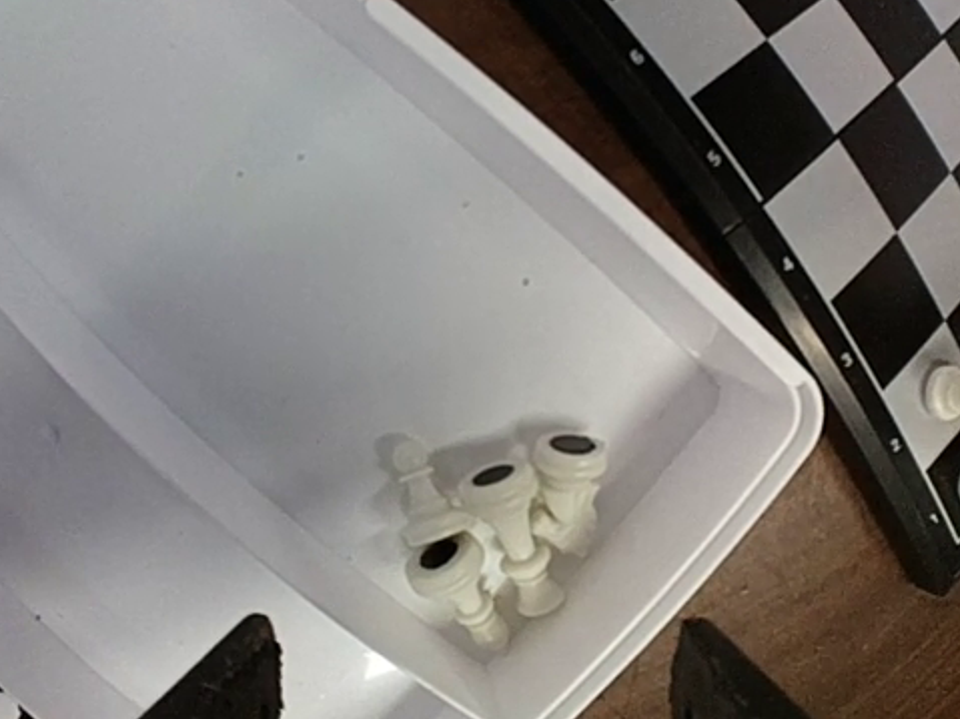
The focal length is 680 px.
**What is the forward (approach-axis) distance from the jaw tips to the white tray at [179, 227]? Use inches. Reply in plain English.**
The white tray at [179, 227] is 3.5 inches ahead.

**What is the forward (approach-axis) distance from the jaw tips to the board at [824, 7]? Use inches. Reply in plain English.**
The board at [824, 7] is 4.8 inches ahead.

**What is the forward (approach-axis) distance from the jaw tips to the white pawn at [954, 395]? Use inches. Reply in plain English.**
The white pawn at [954, 395] is 2.8 inches ahead.

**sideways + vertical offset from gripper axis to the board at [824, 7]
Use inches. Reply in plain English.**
Approximately 3.9 inches right and 3.8 inches up.

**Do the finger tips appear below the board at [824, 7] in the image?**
Yes.

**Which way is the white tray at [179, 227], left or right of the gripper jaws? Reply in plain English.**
I'd say left.

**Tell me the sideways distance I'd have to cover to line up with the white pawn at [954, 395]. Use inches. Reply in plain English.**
About 5.3 inches right.

